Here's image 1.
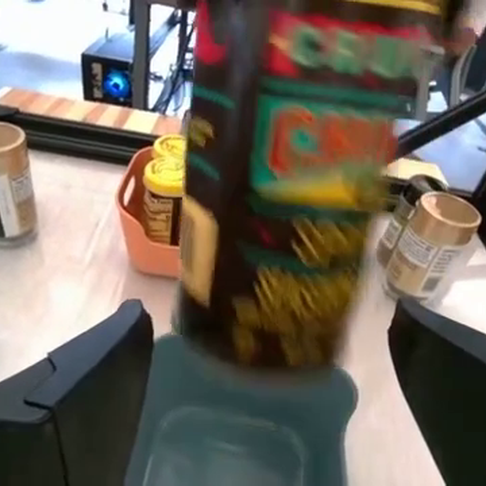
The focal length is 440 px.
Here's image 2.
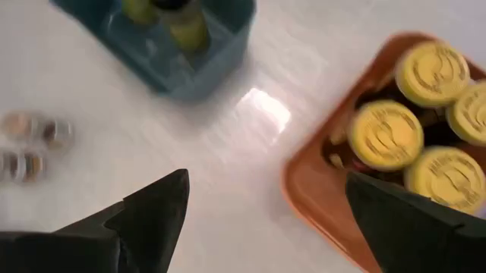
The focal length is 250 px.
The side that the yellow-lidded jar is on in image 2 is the right.
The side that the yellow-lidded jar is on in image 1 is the left.
